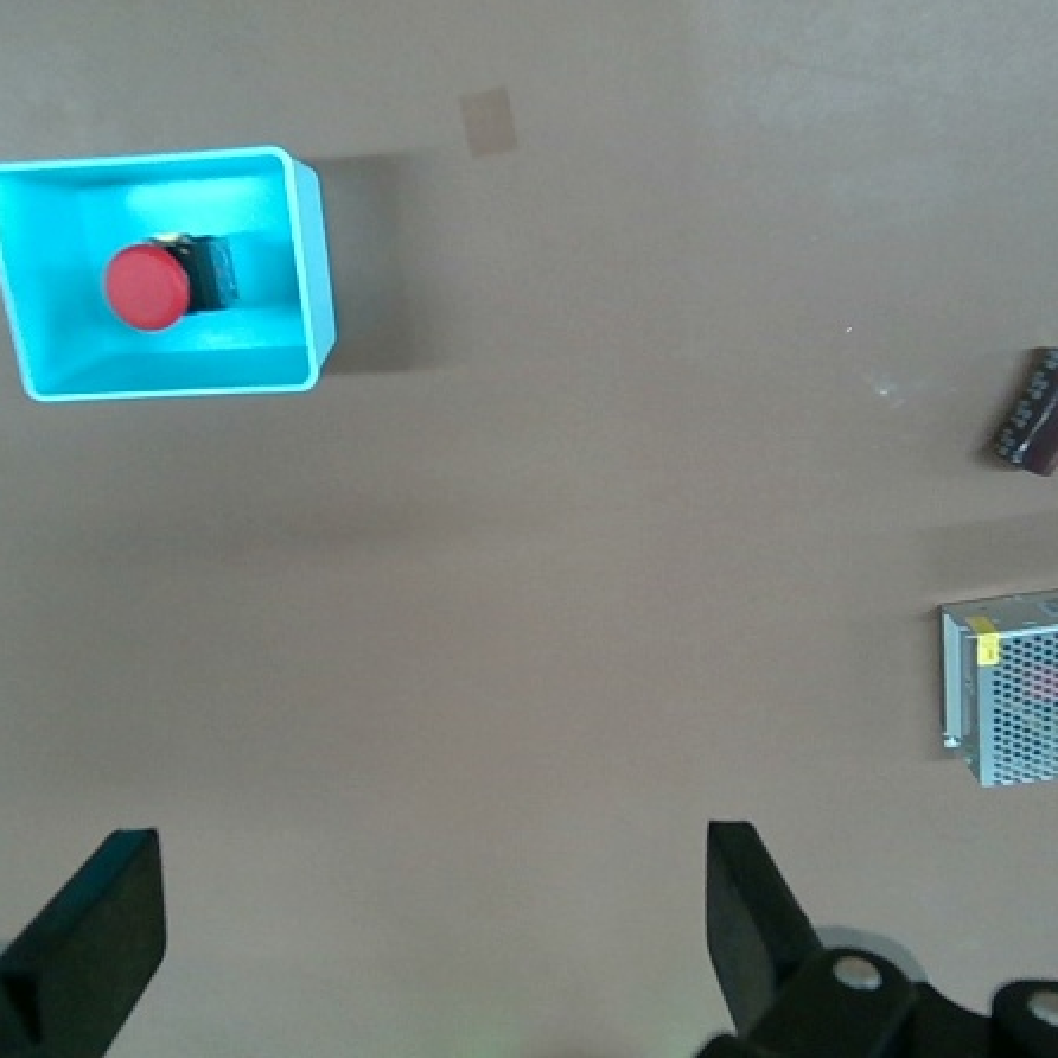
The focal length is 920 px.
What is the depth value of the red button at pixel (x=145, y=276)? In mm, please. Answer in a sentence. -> Looking through the camera, the red button at pixel (x=145, y=276) is about 412 mm away.
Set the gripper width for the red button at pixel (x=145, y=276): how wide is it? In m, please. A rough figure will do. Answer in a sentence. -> To grasp the red button at pixel (x=145, y=276), the gripper must open about 0.04 m.
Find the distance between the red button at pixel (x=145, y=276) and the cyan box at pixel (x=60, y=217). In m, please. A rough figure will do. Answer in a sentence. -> The 3D distance between the red button at pixel (x=145, y=276) and the cyan box at pixel (x=60, y=217) comes to 0.09 m.
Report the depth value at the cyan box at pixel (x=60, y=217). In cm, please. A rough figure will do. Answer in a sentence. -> Seen from the camera, the cyan box at pixel (x=60, y=217) lies at a depth of 46 cm.
